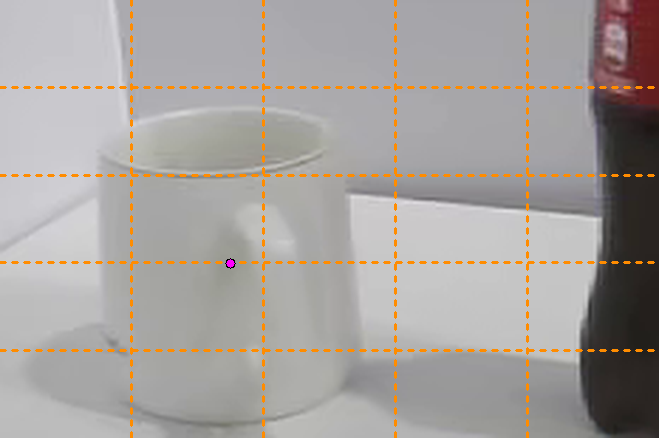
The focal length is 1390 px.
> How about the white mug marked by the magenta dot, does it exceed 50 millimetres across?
yes
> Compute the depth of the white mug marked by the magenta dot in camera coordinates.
The white mug marked by the magenta dot sits about 447 millimetres away.
